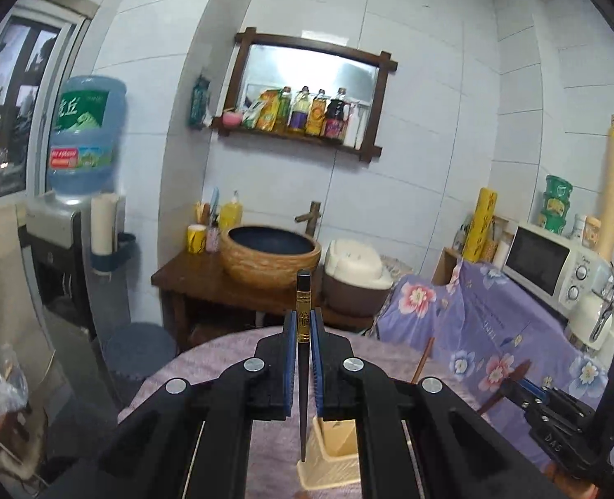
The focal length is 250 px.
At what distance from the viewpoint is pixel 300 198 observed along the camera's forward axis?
1.15m

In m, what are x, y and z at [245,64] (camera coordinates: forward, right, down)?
(0.926, -0.285, -0.863)

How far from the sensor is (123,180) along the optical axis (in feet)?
2.33

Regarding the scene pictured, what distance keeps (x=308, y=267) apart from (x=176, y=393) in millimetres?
800

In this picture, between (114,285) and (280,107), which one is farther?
(280,107)

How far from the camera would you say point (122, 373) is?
0.60 m

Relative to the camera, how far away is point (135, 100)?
2.036 feet

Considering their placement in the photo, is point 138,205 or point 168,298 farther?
point 168,298

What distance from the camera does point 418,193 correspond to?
1152mm

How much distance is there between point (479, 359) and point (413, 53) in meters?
1.44

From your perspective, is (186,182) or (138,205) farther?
(186,182)

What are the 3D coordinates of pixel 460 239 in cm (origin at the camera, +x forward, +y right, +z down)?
(115.3, 80.4, -5.4)

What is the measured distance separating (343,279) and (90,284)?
82.4 cm

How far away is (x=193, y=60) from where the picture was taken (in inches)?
25.01

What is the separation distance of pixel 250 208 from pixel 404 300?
0.78 metres

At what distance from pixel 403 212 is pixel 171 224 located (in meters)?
1.05

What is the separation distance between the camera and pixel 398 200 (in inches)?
45.83

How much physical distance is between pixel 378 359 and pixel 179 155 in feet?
3.08

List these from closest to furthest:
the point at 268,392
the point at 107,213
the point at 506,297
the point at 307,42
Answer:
1. the point at 268,392
2. the point at 107,213
3. the point at 506,297
4. the point at 307,42

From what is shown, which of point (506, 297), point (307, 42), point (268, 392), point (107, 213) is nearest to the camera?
point (268, 392)

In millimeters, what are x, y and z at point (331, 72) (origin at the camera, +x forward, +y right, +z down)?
(958, 117, -818)

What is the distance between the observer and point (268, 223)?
1.18m

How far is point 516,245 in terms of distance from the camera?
0.80 meters
